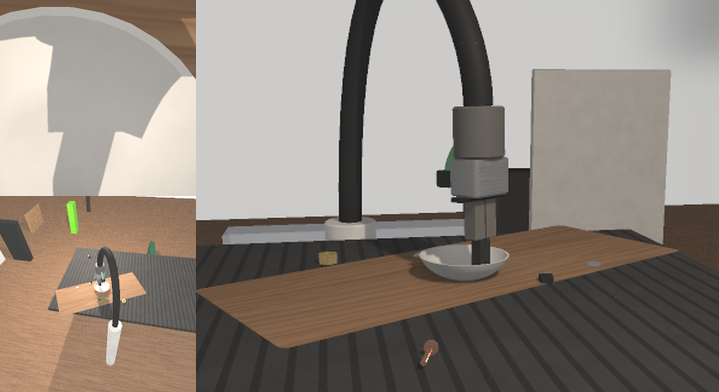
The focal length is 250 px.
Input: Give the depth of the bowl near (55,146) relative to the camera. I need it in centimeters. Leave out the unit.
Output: 11.1
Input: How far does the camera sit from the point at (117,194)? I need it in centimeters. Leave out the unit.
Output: 11.5
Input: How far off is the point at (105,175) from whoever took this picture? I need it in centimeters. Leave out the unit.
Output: 11.4
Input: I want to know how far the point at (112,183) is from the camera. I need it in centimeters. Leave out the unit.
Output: 11.5
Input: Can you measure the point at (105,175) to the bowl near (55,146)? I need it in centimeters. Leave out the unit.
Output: 2.7
